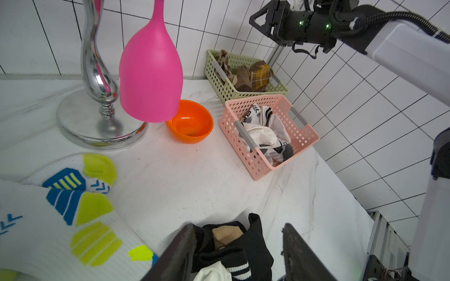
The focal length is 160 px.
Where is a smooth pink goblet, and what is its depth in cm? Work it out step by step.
Position in the image: (150, 72)
Opposite edges: (120, 62), (180, 61)
Span in the image = √((180 - 120)² + (62 - 61)²) = 60 px
Real span ≈ 7.2 cm
Distance = focal length × real span / span in the image = 160 × 7.2 / 60 = 19.2 cm
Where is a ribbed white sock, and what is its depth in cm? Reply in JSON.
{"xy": [73, 231], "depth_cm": 21.1}
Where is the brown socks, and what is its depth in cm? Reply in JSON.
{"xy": [252, 75], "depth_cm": 59.6}
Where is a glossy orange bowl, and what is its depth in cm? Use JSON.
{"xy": [189, 124], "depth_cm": 40.5}
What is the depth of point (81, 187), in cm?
25.0
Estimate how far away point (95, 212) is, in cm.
23.3
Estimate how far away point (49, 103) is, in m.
0.304
